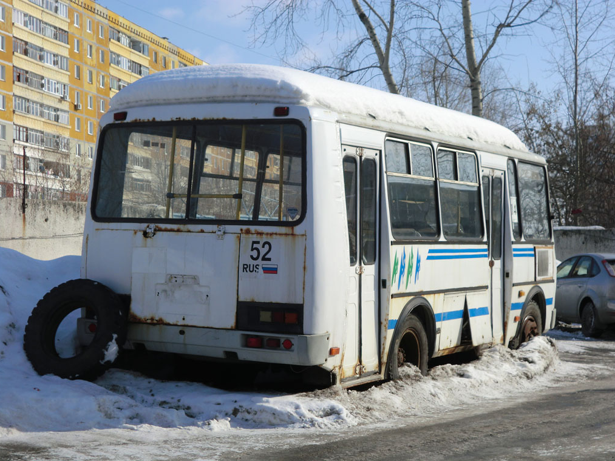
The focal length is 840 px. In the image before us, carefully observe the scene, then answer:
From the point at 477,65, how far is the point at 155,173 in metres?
16.1

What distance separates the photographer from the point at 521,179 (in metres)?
12.6

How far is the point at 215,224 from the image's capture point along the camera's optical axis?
7778mm

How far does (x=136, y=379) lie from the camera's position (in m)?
8.17

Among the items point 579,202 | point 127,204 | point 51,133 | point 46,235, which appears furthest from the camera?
point 51,133

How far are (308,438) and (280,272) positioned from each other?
1.53 m

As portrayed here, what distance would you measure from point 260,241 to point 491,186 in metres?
4.93

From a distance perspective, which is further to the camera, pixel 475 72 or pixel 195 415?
pixel 475 72

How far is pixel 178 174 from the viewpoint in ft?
26.4

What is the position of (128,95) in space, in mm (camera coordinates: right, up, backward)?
(-1796, 1354, -8400)

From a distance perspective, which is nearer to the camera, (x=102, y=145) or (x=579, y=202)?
(x=102, y=145)

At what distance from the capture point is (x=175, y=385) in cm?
805

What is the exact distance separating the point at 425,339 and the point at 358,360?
1571mm

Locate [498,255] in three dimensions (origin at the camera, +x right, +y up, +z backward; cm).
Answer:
(261, -35, -1148)

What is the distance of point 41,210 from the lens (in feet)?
51.8

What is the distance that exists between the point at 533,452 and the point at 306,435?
1.79 meters

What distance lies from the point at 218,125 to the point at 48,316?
250 cm

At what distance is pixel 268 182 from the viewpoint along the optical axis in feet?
25.5

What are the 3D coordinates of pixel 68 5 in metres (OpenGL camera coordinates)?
(-19.81, 18.63, -69.40)

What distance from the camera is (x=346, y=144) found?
8125mm

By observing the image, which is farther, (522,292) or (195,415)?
(522,292)

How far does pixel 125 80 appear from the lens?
79.3m

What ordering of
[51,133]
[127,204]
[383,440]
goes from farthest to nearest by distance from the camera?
1. [51,133]
2. [127,204]
3. [383,440]
